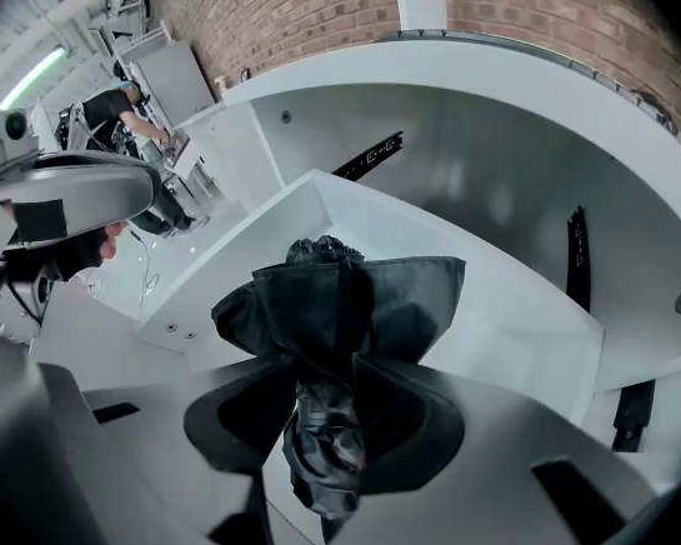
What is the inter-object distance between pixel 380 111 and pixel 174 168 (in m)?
1.353

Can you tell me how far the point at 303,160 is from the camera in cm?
22.4

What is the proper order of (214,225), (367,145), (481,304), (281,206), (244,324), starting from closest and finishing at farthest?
(244,324) → (481,304) → (281,206) → (367,145) → (214,225)

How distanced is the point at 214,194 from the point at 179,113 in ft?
2.974

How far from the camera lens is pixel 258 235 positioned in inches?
7.96

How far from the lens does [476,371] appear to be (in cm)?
15.3

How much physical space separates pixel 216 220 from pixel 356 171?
1377 millimetres

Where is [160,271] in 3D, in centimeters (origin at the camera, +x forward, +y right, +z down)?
(106.1, -132.5, 0.8)

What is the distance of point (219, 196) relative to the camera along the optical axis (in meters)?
1.406

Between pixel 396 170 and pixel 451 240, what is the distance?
1.022 ft

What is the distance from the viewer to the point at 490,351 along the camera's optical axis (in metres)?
0.156

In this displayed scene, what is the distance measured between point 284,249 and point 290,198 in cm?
6.7

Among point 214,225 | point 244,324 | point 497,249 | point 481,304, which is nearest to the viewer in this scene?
point 244,324

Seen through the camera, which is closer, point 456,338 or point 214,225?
point 456,338

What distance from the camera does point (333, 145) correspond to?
0.244 metres

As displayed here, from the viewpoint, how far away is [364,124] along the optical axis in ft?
0.849

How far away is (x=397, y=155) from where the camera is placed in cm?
35.7

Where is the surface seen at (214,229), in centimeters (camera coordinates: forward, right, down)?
(120.4, -92.8, -31.4)

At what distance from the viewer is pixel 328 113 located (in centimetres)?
20.7

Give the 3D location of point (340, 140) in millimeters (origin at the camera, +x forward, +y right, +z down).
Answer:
(247, 2, -197)

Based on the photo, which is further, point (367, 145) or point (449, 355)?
point (367, 145)

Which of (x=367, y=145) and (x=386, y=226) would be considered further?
(x=367, y=145)
